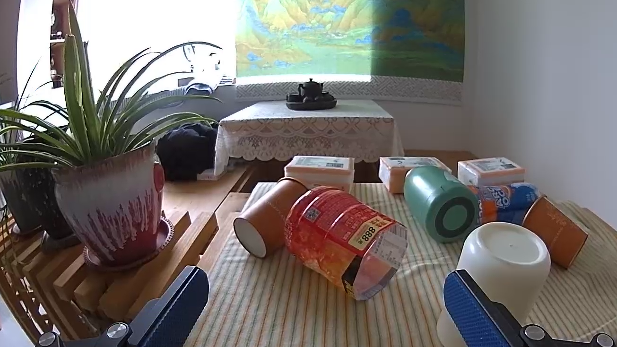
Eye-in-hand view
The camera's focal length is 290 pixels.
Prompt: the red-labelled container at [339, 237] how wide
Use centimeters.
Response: The red-labelled container at [339, 237] measures 7.4 cm across.

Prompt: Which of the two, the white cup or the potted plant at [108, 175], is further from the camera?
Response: Of the white cup and the potted plant at [108, 175], the camera is farther from the potted plant.

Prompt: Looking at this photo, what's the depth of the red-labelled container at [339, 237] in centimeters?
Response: Along the camera's viewing axis, the red-labelled container at [339, 237] is 23.9 cm out.

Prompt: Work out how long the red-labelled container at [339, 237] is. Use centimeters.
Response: The length of the red-labelled container at [339, 237] is about 11.7 cm.

